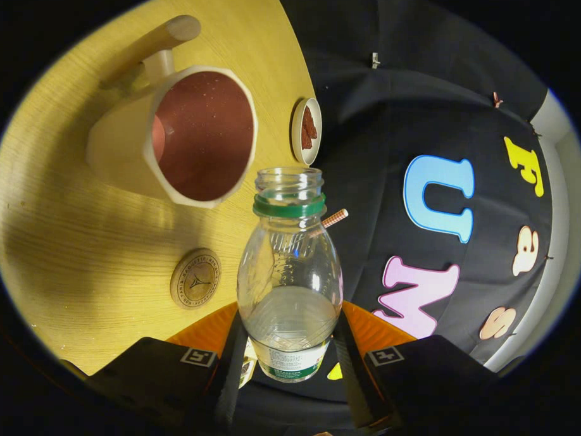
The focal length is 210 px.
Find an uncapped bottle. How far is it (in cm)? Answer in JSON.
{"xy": [289, 278], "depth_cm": 9.1}
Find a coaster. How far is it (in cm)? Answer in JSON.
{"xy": [195, 278], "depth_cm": 22.4}
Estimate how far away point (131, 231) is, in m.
0.14
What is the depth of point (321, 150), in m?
0.74
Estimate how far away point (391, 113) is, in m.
0.70
